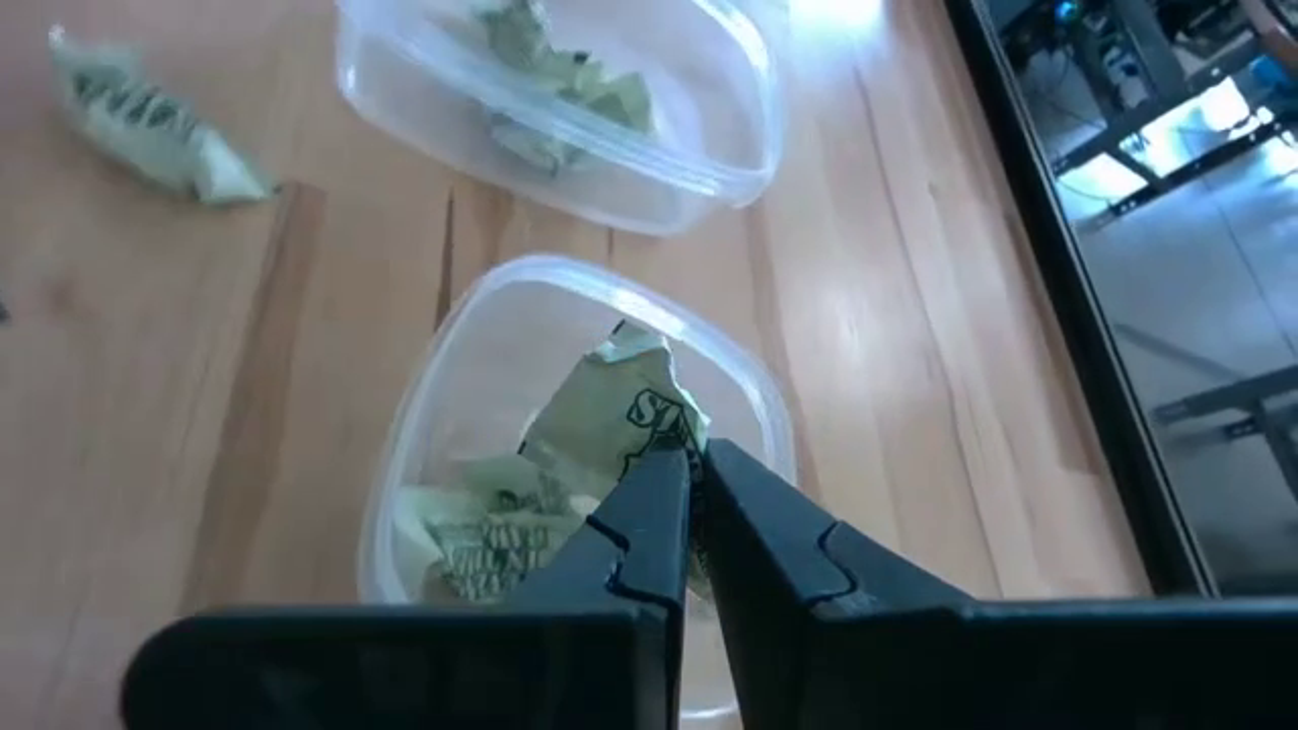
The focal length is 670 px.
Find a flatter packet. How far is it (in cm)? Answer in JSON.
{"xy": [142, 128], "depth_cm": 15.4}
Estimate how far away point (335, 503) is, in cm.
15.2
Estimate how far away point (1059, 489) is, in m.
0.317
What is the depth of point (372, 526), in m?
0.150
